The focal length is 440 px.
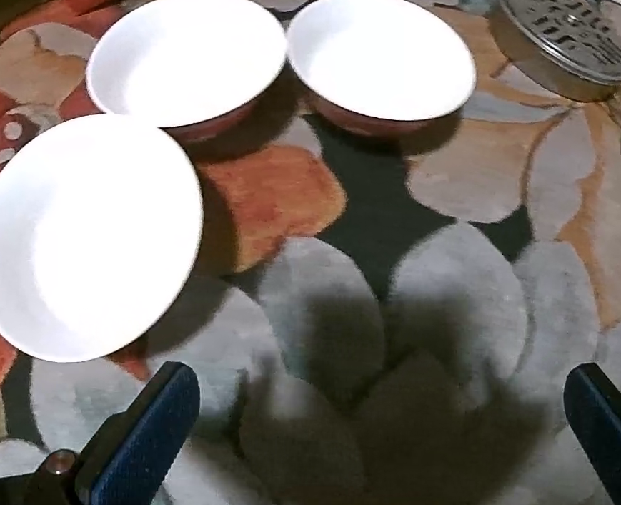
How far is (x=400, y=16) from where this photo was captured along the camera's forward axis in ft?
0.825

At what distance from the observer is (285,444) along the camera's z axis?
0.192m

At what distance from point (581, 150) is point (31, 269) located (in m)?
0.365

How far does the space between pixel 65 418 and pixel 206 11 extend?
0.239 meters

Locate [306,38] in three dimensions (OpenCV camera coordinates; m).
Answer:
(-0.006, -0.126, 0.240)

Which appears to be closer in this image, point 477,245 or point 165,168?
point 165,168

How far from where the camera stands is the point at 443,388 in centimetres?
20.8

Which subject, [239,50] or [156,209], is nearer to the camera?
[156,209]

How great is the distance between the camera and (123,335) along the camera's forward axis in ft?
0.511

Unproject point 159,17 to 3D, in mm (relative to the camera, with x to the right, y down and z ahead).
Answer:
(-98, -140, 231)

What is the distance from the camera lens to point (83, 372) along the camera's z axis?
7.62 inches

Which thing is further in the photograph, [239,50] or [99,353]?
[239,50]

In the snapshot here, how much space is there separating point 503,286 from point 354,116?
0.126m

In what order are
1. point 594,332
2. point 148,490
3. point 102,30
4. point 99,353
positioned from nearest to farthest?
point 148,490 → point 99,353 → point 594,332 → point 102,30

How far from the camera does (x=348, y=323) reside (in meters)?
0.217

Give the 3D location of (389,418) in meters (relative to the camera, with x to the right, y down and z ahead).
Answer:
(0.036, 0.081, 0.201)

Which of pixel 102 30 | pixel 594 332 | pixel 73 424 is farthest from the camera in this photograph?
pixel 102 30

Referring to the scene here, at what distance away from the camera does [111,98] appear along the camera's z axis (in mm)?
213

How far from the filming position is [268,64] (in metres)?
0.222

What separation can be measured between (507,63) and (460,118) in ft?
0.298

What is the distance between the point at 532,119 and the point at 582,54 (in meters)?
0.078

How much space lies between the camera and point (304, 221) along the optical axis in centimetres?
23.6

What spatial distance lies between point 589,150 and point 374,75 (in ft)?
0.587
